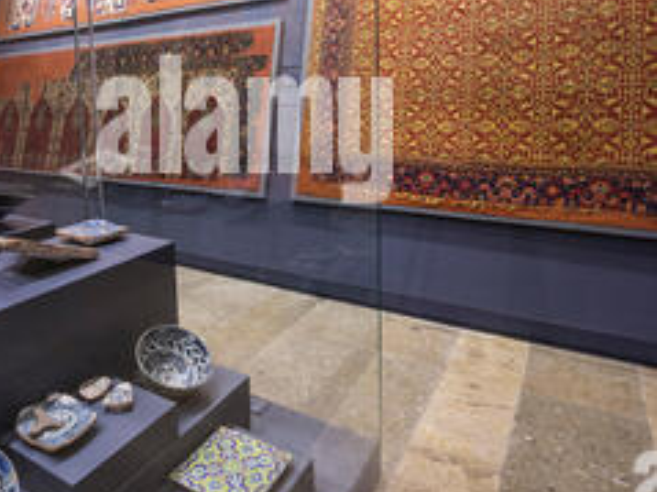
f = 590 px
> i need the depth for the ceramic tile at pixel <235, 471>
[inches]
Depth: 45.4 inches.
